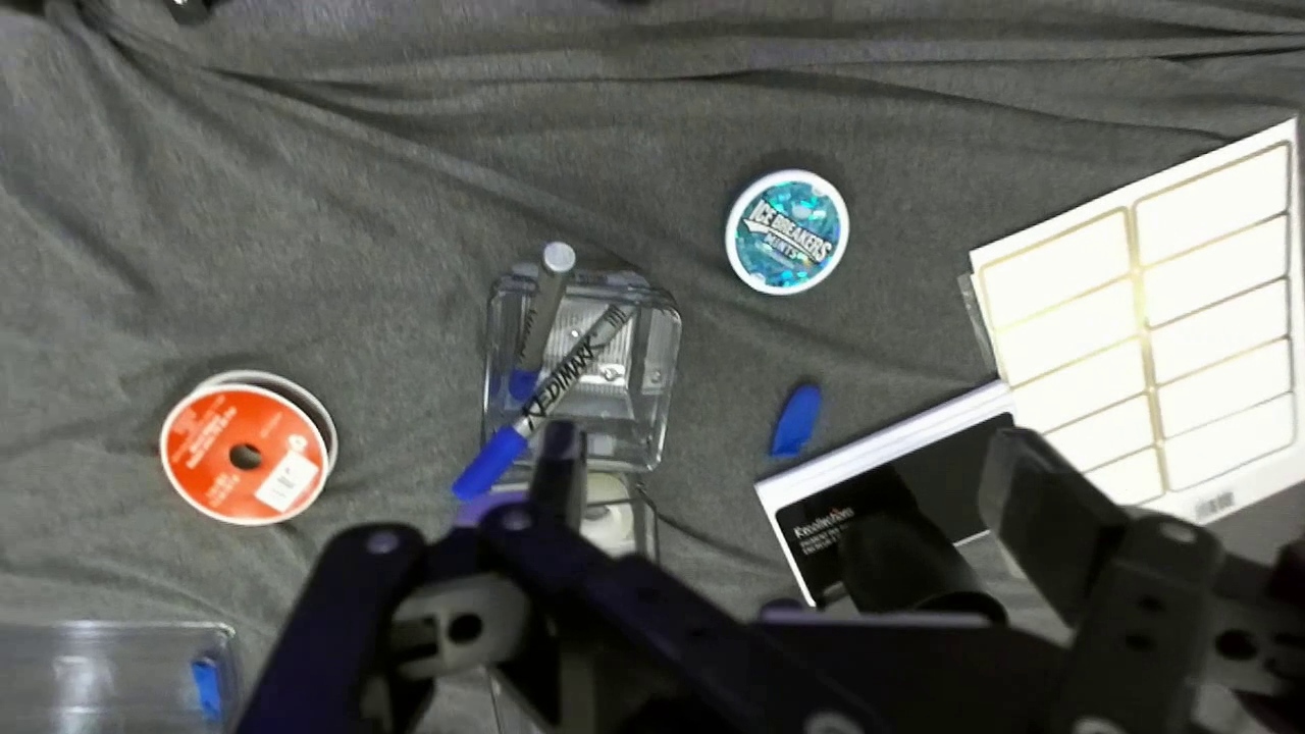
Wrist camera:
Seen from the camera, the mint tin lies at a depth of 0.46 m.
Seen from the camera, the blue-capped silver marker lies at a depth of 0.42 m.
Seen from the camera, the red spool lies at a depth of 0.48 m.
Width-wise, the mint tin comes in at 0.08 m.
